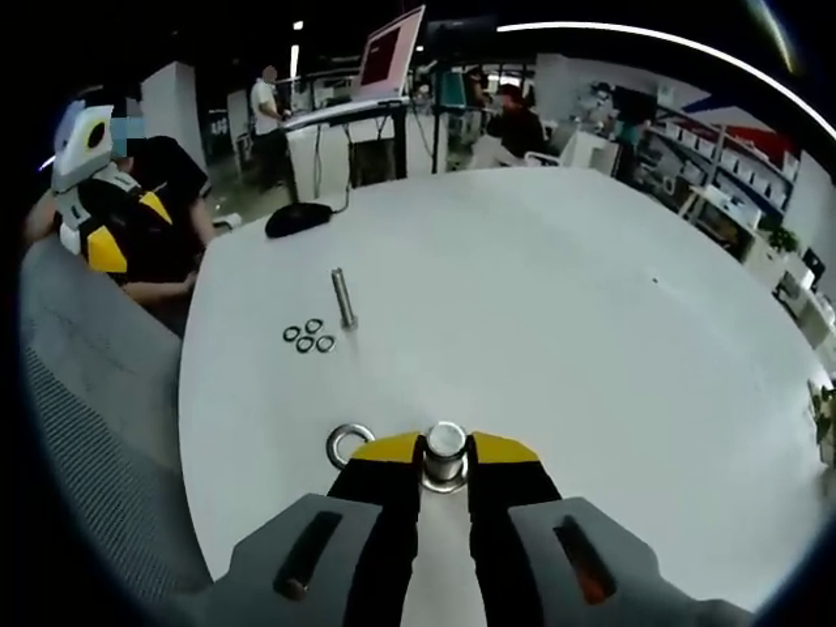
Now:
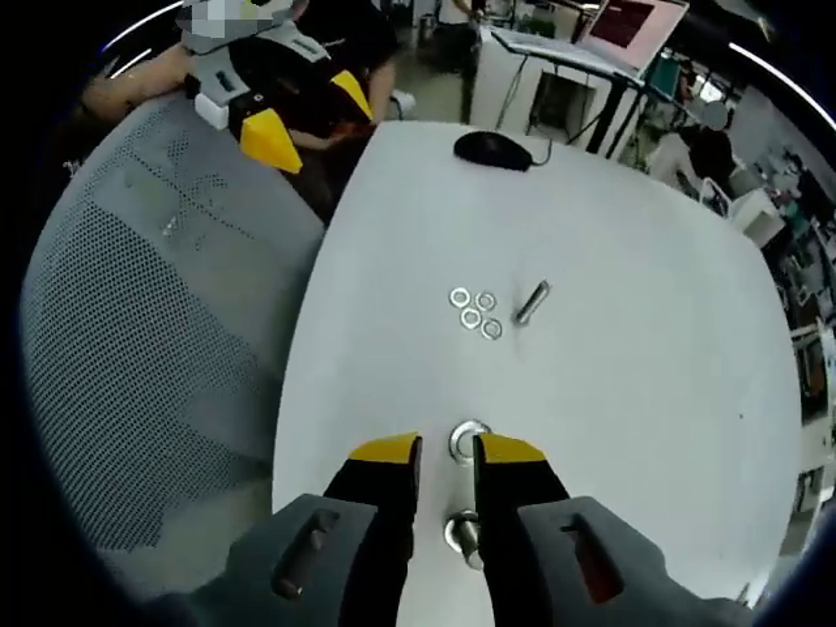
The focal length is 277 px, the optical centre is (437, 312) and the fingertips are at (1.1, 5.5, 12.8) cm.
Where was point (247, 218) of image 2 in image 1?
[125, 352]
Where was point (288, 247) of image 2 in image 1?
[157, 367]
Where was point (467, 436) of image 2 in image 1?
[346, 442]
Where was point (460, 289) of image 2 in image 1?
[290, 326]
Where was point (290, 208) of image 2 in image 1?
[154, 334]
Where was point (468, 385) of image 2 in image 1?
[322, 399]
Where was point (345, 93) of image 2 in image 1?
[152, 210]
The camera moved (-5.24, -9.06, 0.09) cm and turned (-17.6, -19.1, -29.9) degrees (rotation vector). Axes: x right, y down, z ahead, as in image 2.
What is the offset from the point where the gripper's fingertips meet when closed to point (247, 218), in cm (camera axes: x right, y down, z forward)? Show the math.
In image 1: (125, 352)
Lens distortion: too large to triangulate
Depth by eye ~ 19.4 cm
Right of the camera ~ -17.0 cm
Down from the camera ~ -8.4 cm
From the fingertips = (right, down, depth) - fingertips = (-17.0, -8.4, 19.4) - (1.1, 5.5, 12.8) = (-18.1, -13.9, 6.6) cm
Is that point where the fingertips would close? no
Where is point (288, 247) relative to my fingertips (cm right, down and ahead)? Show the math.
In image 1: (157, 367)
Lens distortion: too large to triangulate
Depth by eye ~ 24.6 cm
Right of the camera ~ -15.2 cm
Down from the camera ~ -6.6 cm
From the fingertips = (right, down, depth) - fingertips = (-15.2, -6.6, 24.6) - (1.1, 5.5, 12.8) = (-16.3, -12.1, 11.8) cm
Is that point where the fingertips would close? no
